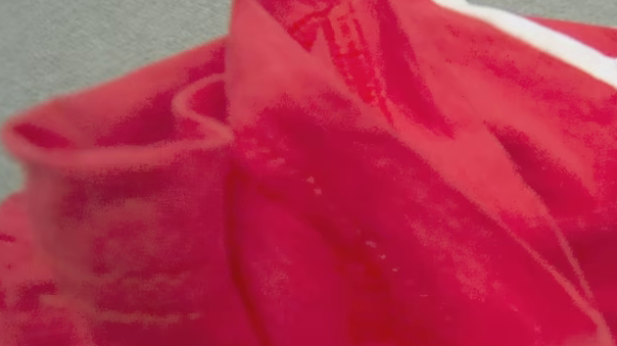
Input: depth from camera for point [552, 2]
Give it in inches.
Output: 8 in
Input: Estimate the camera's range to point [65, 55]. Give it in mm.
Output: 232 mm
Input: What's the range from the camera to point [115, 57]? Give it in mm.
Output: 223 mm
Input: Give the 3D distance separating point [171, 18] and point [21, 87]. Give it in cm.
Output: 6 cm
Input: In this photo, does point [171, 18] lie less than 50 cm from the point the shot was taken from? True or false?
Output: true
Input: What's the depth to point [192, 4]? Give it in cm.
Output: 25 cm
